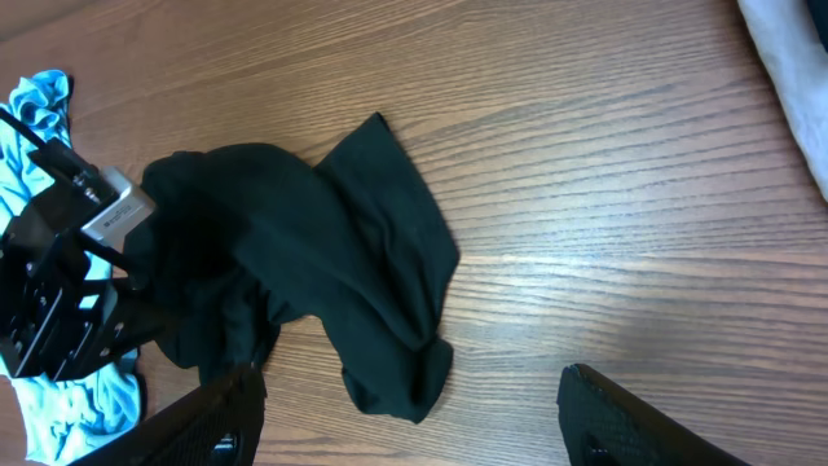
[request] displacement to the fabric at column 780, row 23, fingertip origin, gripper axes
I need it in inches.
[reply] 8.0 inches to the right, 3.1 inches up and 7.3 inches forward
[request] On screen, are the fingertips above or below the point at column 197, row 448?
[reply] above
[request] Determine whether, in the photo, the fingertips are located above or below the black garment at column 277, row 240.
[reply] below
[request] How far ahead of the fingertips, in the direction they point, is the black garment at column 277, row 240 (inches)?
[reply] approximately 10.1 inches
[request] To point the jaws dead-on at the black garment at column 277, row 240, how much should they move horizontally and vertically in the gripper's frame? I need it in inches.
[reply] 4.6 inches to the left and 3.5 inches down
